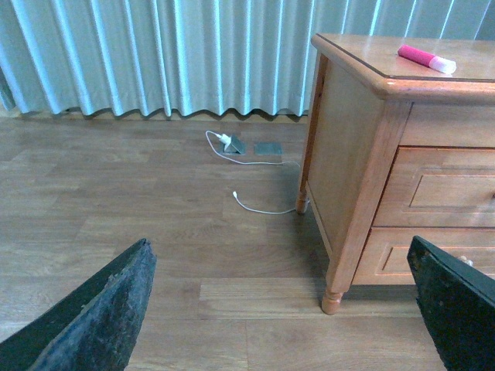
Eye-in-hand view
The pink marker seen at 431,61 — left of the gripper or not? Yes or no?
No
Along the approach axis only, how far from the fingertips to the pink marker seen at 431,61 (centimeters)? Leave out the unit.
36.8
